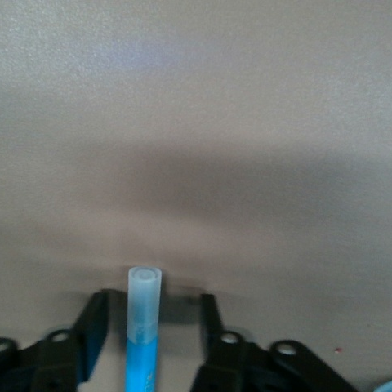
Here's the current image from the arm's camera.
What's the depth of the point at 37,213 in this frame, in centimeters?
14.3 cm.
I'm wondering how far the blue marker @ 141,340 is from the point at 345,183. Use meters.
0.122 m.
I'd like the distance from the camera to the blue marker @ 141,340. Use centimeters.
15.2 cm.
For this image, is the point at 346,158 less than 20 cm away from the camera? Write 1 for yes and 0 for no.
1
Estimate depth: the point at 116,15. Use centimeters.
12.4 cm.
